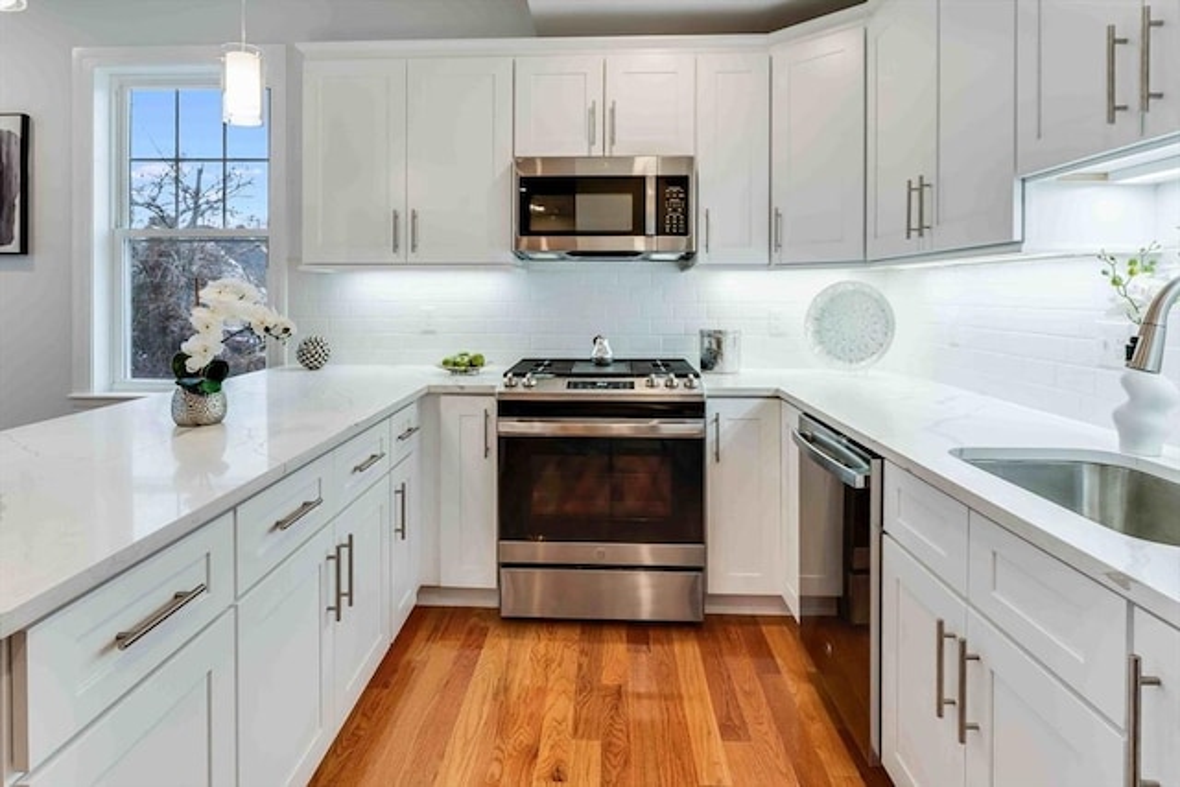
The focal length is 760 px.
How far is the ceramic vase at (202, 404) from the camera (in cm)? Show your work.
Opposite edges: (170, 406), (227, 406)
Real size ≈ 14.2 cm
Size in the image = 227 - 170 = 57 px
Depth = focal length * real size / size in the image = 760 * 14.2 / 57 = 189.3 cm
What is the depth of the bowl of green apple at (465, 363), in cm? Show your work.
Opposite edges: (439, 363), (485, 363)
Real size ≈ 20.2 cm
Size in the image = 485 - 439 = 46 px
Depth = focal length * real size / size in the image = 760 * 20.2 / 46 = 333.7 cm
